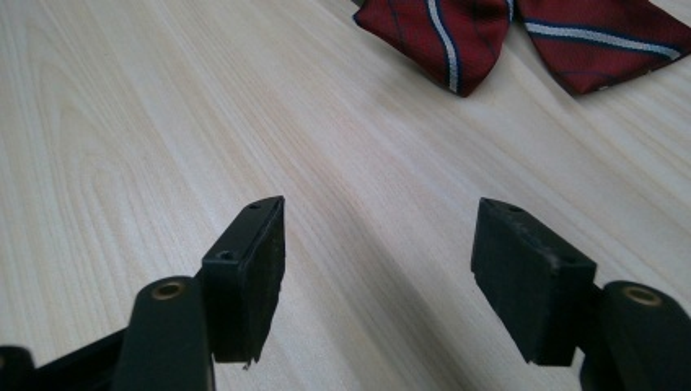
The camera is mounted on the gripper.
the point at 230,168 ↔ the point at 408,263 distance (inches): 3.6
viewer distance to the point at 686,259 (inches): 4.9
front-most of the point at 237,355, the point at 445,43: point at 237,355
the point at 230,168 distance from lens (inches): 6.4
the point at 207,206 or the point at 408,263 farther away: point at 207,206
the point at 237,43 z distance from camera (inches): 7.6
